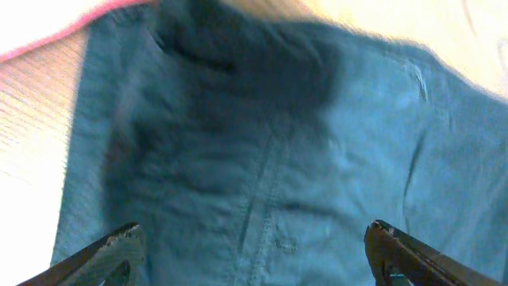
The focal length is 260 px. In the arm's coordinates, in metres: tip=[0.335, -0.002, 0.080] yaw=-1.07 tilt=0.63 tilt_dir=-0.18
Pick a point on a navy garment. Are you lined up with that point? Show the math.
Navy garment: pixel (271, 133)
Spot straight below the gripper: (198, 193)
Offset right in the picture ≈ 0.057 m
Offset up in the picture ≈ 0.043 m
Picture right, in the arm's axes = (cos(yaw), sin(yaw)) = (cos(-1.07), sin(-1.07)) = (0.480, -0.877)
Picture up, in the arm's axes = (-sin(yaw), cos(yaw)) = (0.877, 0.480)
Move = offset right · picture right + offset up · picture up = 0.057 · (0.480, -0.877) + 0.043 · (0.877, 0.480) = (0.065, -0.029) m
Goal = tip + move = (0.335, -0.002) + (0.065, -0.029) = (0.400, -0.031) m
Distance to move = √(0.065² + (-0.029)²) = 0.071 m
Lined up (within 0.02 m)? 0.071 ≥ 0.02, so no
